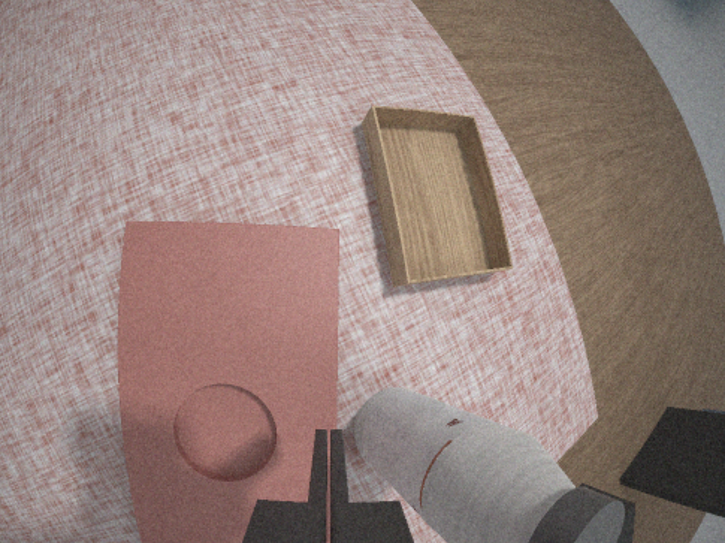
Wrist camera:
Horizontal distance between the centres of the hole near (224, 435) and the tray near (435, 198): 0.18 m
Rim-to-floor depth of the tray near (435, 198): 0.02 m
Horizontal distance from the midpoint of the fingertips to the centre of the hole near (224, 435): 0.04 m
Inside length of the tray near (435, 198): 0.10 m
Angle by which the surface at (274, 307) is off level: 0°
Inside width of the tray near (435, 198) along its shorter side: 0.07 m
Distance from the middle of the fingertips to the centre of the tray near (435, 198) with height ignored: 0.15 m
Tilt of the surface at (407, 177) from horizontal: 0°
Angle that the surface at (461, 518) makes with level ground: 68°
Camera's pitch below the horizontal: 70°
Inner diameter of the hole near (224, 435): 0.05 m
